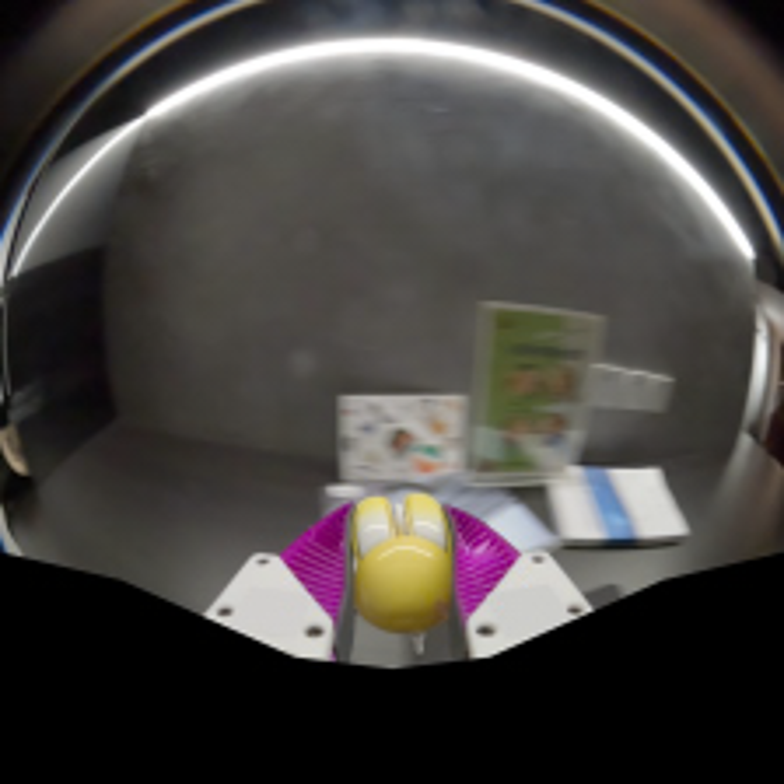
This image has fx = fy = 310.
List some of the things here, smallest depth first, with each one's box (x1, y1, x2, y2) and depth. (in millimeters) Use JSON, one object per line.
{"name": "green picture book", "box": [469, 304, 602, 483], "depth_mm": 474}
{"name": "white illustrated card", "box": [340, 396, 466, 483], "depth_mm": 522}

